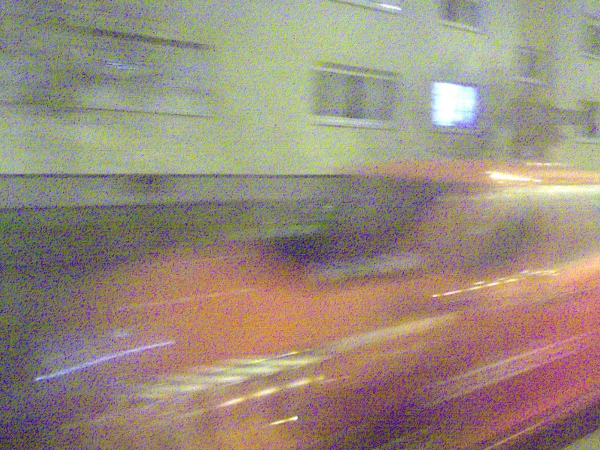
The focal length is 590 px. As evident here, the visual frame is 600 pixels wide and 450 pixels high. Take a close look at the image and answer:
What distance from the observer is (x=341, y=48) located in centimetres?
1345

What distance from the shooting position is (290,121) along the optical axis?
12982 mm

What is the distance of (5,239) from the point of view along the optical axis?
7.69m

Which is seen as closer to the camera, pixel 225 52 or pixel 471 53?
pixel 225 52

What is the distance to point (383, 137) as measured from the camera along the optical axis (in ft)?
47.1

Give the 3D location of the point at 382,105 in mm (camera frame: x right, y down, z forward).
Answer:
(2133, -2940, 14887)

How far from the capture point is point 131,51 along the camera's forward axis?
9174mm

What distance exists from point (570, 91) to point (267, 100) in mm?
10918

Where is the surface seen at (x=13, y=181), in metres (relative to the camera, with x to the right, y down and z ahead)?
(-4.77, -0.73, 10.58)

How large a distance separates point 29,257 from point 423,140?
10.4 m

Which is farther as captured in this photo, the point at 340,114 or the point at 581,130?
the point at 581,130

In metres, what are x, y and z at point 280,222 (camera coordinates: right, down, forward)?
(-0.10, -0.01, 3.47)

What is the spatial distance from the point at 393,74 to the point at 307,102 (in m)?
2.77

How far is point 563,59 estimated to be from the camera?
17.7 metres

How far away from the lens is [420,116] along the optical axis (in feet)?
48.9

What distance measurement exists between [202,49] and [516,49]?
11.9 m

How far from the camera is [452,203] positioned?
268 cm

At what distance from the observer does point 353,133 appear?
1385cm

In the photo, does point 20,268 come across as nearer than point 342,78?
Yes

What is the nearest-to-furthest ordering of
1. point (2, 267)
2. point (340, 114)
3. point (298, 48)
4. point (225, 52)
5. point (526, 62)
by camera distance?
1. point (2, 267)
2. point (225, 52)
3. point (298, 48)
4. point (340, 114)
5. point (526, 62)

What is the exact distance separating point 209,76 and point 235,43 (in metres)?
0.85

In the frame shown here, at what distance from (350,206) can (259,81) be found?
385 inches

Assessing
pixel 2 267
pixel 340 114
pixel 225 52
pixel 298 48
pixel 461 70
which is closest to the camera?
pixel 2 267
